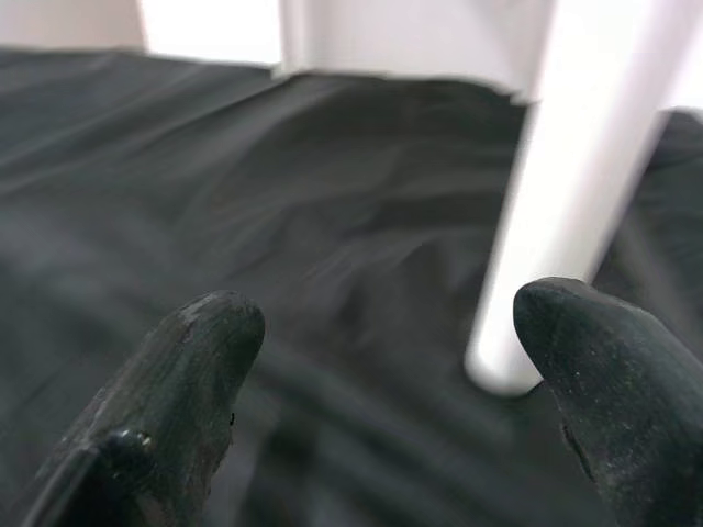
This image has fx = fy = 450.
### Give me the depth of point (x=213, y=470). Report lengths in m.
about 0.080 m

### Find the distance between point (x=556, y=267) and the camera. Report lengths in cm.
about 13.0 cm

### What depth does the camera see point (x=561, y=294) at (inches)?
about 3.4 in

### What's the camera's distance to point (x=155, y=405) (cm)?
about 6.2 cm

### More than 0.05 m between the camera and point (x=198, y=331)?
yes

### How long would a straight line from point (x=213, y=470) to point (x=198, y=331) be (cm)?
about 2.6 cm

